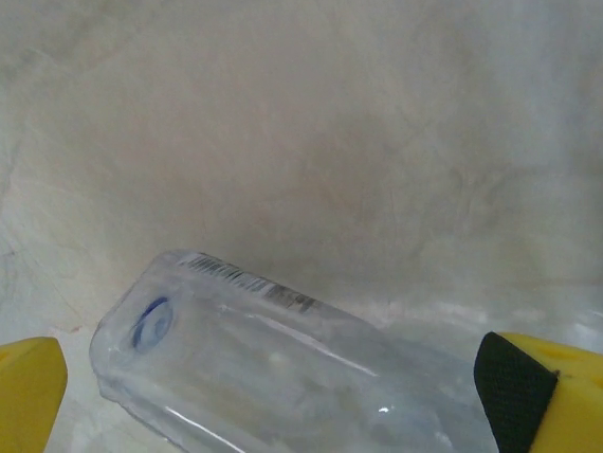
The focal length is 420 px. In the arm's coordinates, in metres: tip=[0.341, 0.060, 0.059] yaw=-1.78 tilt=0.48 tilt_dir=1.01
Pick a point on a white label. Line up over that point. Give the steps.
White label: at (201, 263)
Spot straight below the gripper: (336, 266)
Offset right in the picture ≈ -0.049 m
Offset up in the picture ≈ -0.005 m
Picture right, in the arm's axes = (cos(yaw), sin(yaw)) = (cos(-1.78), sin(-1.78)) = (-0.208, -0.978)
Picture up, in the arm's axes = (-sin(yaw), cos(yaw)) = (0.978, -0.208)
Move = offset right × picture right + offset up × picture up = -0.049 × (-0.208, -0.978) + (-0.005) × (0.978, -0.208) = (0.005, 0.049) m
Target = tip + move = (0.341, 0.060) + (0.005, 0.049) = (0.346, 0.109) m
Distance to move = √(0.005² + 0.049²) = 0.049 m
Lined up already (within 0.02 m)? 0.049 ≥ 0.02, so no
